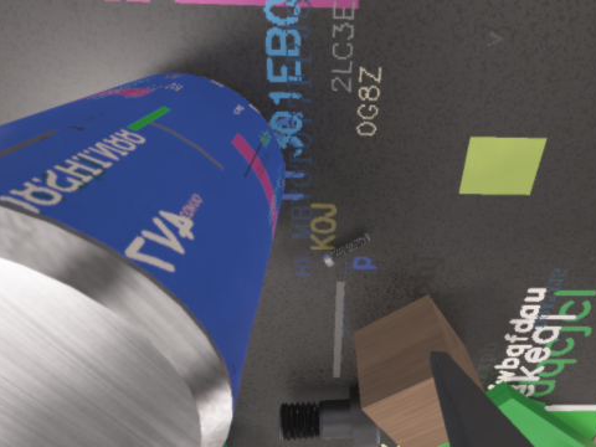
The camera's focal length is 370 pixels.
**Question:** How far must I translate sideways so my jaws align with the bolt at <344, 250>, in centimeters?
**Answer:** right: 1.5 cm

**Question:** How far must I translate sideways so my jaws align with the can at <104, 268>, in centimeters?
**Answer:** left: 2.0 cm

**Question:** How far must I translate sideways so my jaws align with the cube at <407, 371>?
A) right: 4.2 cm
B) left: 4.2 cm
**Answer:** A)

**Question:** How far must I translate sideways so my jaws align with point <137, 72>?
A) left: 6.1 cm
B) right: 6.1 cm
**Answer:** A)

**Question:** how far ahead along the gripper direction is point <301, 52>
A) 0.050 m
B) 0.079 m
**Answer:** A)

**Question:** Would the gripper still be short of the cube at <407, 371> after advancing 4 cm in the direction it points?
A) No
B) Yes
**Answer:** A)

